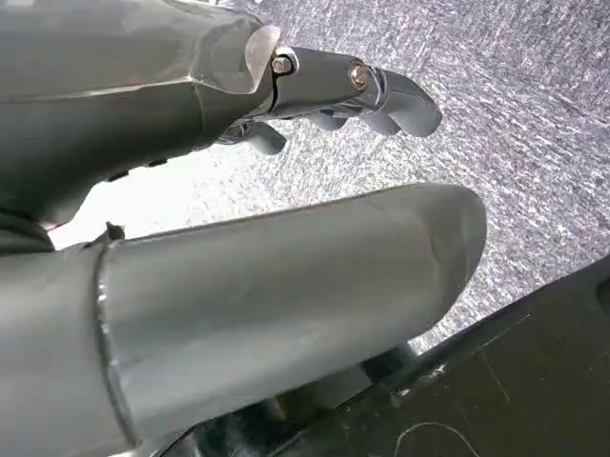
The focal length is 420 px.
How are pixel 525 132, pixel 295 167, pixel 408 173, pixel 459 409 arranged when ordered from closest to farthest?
pixel 459 409, pixel 525 132, pixel 408 173, pixel 295 167

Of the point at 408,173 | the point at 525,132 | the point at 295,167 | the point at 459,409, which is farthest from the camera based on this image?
the point at 295,167

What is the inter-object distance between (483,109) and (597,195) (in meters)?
0.231

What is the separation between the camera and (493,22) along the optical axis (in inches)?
26.87

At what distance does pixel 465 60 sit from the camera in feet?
2.371

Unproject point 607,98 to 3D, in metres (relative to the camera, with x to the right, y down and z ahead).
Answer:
(0.417, -0.180, 0.545)

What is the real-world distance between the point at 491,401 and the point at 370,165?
2.632 feet

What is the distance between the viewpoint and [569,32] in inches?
23.07

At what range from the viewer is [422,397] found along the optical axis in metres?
0.106

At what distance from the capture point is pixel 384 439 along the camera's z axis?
10.0 centimetres

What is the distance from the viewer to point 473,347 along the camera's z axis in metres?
0.117

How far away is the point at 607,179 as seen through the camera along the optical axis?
544 millimetres

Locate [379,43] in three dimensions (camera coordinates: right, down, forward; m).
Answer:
(0.160, -0.395, 0.873)

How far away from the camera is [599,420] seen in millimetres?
106

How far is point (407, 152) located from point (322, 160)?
0.231 m

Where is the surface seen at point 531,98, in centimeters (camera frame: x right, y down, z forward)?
(35.5, -20.4, 62.7)

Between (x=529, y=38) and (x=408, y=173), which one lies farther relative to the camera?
(x=408, y=173)

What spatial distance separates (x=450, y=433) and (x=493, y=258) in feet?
2.073

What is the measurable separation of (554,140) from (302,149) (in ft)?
1.895

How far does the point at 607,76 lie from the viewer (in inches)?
21.49

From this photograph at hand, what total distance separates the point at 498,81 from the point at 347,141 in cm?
34.8

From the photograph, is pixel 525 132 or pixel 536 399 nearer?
pixel 536 399

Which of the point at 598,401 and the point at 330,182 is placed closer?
the point at 598,401
